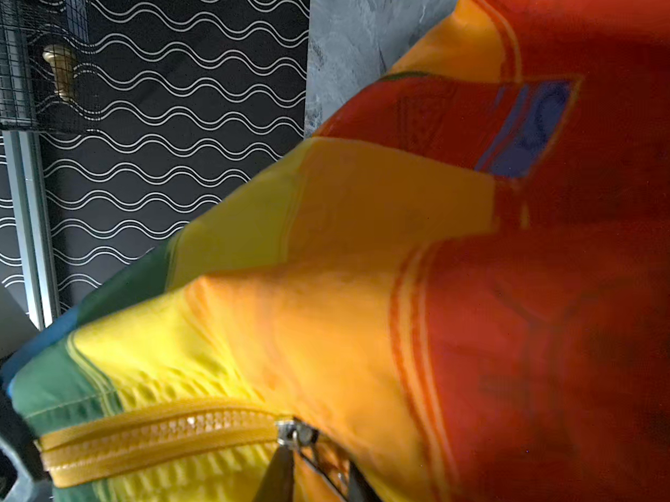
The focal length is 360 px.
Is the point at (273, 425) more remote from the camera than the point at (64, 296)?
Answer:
no
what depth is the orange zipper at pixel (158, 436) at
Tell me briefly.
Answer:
About 105mm from the camera.
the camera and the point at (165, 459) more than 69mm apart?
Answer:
yes
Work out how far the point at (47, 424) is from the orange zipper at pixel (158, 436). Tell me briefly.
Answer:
About 44mm.
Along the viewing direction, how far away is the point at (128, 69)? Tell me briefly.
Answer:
Roughly 509mm.
